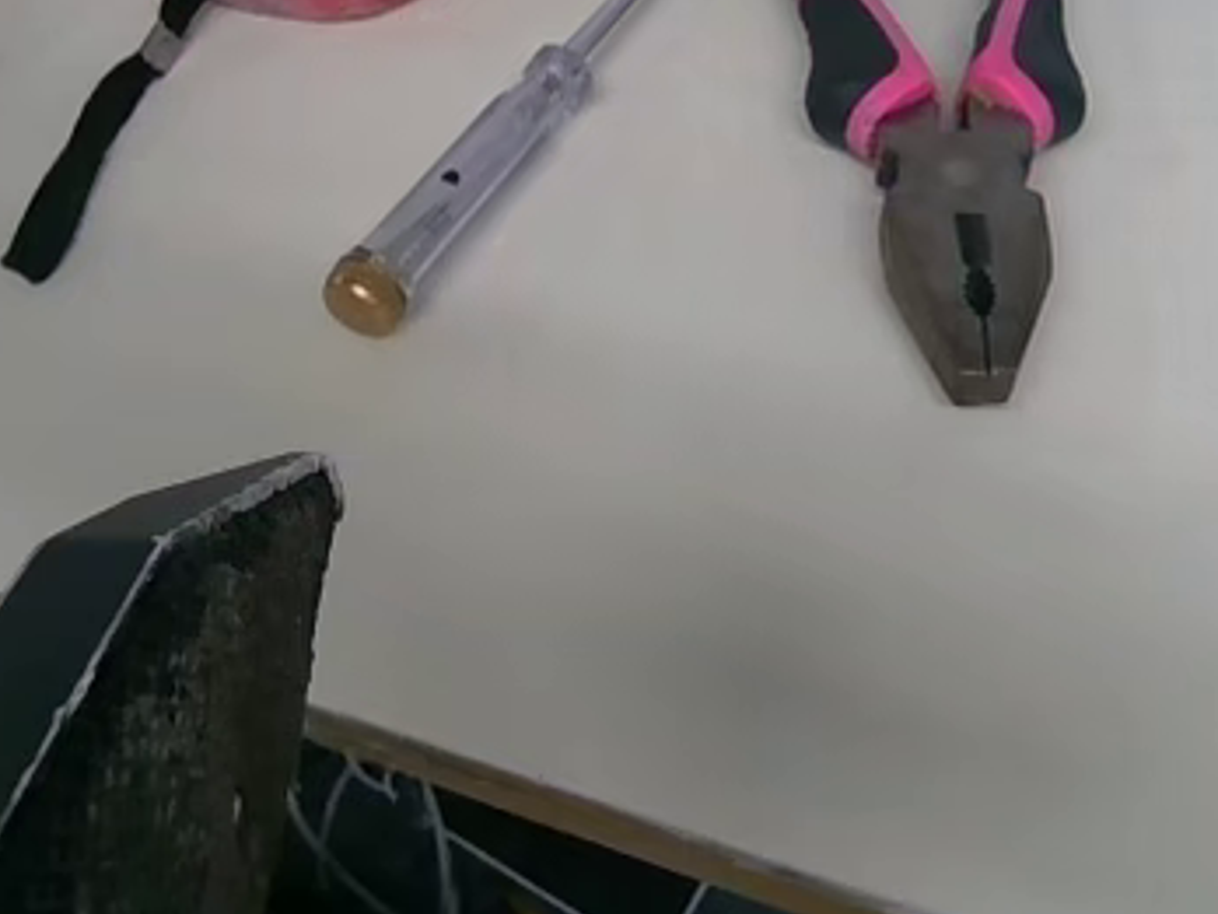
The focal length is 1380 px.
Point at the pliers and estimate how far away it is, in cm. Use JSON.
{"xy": [967, 257], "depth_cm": 22.1}
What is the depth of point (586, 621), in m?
0.19
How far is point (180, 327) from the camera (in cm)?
22.4
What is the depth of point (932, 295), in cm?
21.7
